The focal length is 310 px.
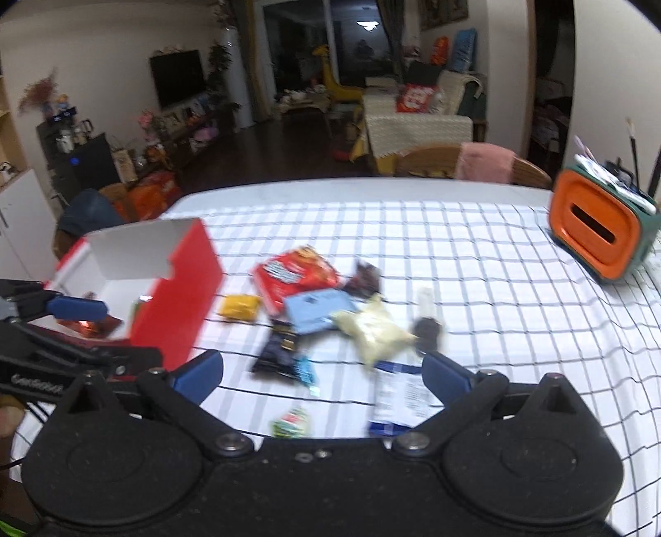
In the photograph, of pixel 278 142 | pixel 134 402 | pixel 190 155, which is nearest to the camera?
pixel 134 402

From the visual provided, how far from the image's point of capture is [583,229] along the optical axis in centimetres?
36.3

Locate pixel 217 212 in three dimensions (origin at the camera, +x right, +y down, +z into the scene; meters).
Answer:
(-0.234, -0.154, 0.640)

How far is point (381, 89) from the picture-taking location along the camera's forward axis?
3736 millimetres

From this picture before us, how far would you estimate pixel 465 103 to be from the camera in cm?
166.0

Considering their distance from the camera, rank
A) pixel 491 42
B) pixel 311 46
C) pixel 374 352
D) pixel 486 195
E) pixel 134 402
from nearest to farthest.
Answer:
pixel 134 402, pixel 374 352, pixel 486 195, pixel 491 42, pixel 311 46

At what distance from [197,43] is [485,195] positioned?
15.036 ft

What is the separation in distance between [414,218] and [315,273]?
0.238m

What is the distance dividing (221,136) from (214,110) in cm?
44.4

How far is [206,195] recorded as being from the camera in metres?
0.723

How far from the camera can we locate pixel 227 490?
0.137 ft

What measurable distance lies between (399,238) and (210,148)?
4048mm

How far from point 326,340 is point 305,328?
3.5cm

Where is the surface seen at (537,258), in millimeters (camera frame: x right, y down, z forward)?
(350, -38, 414)

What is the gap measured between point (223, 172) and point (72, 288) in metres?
2.790

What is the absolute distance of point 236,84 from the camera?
153.81 inches

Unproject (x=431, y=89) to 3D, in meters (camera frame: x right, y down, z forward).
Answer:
(0.871, -1.556, 2.022)

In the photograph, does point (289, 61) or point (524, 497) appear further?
point (289, 61)

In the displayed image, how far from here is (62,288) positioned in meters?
0.384

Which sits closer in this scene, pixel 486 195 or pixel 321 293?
pixel 321 293

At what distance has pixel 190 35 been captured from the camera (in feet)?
9.526

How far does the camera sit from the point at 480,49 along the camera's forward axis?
1.469m
